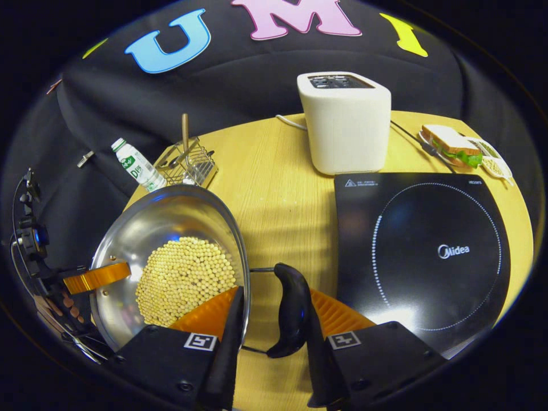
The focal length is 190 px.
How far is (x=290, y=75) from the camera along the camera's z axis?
0.47 metres

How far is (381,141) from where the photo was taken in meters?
0.23

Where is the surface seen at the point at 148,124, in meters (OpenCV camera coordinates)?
(-0.533, -0.399, 0.585)

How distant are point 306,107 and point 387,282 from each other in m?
0.26

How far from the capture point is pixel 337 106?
0.625 ft

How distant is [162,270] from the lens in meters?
0.21

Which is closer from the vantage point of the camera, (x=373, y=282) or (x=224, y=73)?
(x=373, y=282)

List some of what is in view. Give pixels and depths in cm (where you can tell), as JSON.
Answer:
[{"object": "black induction cooktop", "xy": [428, 251]}, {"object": "steel pot", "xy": [160, 222], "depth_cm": 23.2}, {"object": "milk bottle", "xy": [137, 165], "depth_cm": 35.2}, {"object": "white toaster", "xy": [346, 123], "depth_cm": 21.0}, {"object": "wire rack", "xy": [187, 162]}, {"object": "sandwich", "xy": [451, 145]}]

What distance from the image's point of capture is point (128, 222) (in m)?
0.21

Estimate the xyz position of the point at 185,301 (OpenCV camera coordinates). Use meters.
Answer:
(-0.107, 0.132, 0.178)

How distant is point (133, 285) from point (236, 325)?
242mm

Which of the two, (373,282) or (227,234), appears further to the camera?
(227,234)

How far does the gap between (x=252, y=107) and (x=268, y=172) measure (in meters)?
0.40

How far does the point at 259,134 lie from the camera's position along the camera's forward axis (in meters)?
0.48

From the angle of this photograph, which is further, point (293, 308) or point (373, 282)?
point (373, 282)

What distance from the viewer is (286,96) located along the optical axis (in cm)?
54.3

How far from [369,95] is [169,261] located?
367mm

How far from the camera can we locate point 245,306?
10.8 centimetres
